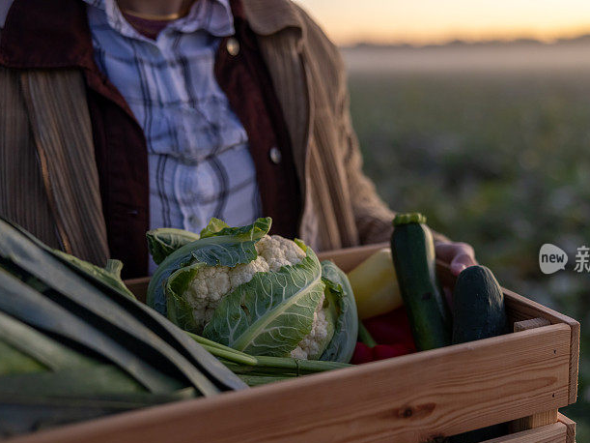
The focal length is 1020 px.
Q: The vegetable in crate seen at (x=257, y=293) — how long is it?
A: 20 centimeters
Q: What width must the gripper clear to close on the yellow squash?
A: 6 centimeters
Q: Exceeds 13 centimeters in width: the dark green zucchini seen at (x=475, y=327)? (yes/no)
A: no
Q: Does the green zucchini seen at (x=419, y=281) measure less than 2.7 centimeters from side to side? (yes/no)
A: no
